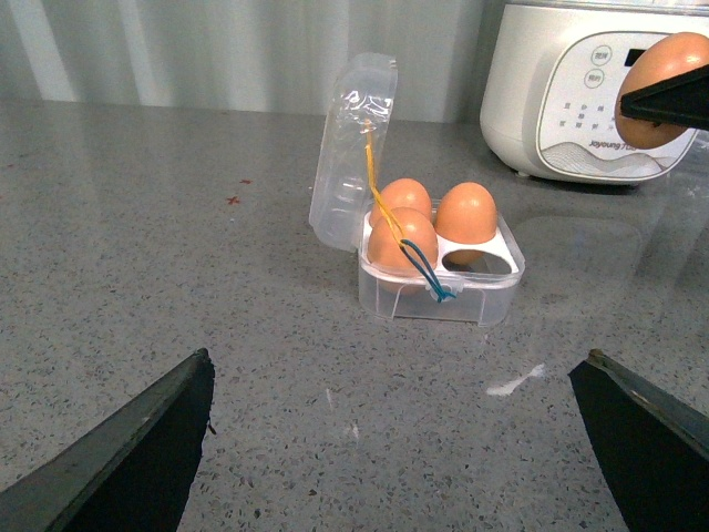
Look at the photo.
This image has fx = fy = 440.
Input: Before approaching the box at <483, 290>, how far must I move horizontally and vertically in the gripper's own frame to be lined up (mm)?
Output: right 66 mm, down 66 mm
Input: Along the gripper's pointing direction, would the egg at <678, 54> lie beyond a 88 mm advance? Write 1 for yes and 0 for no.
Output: 1
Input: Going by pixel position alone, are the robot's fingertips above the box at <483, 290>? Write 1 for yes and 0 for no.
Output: 0
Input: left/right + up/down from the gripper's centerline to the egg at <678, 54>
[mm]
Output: right 146 mm, up 55 mm
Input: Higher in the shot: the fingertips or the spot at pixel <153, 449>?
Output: the fingertips
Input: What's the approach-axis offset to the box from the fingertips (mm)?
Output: 137 mm
